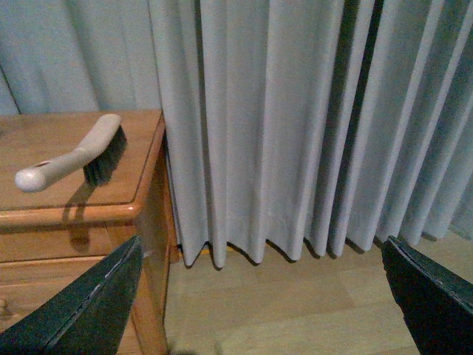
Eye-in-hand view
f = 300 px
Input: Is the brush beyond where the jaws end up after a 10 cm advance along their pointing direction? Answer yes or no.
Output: yes
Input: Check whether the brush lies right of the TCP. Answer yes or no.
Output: no
